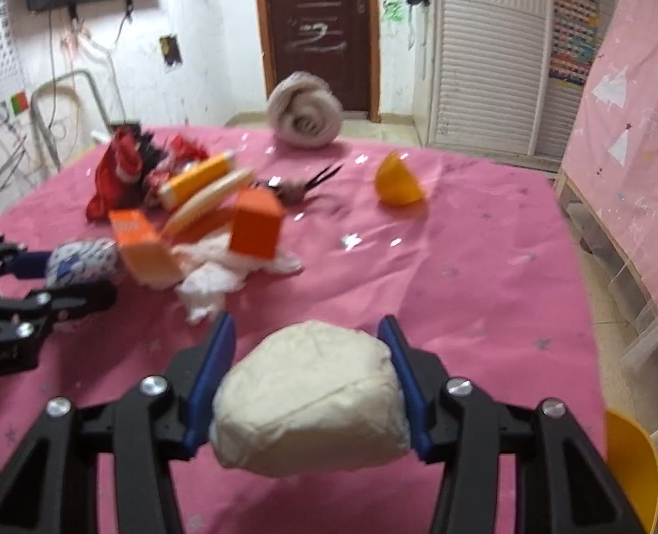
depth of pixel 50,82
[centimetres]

~73.9 centimetres

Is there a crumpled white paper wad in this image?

yep

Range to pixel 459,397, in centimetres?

~7.3 centimetres

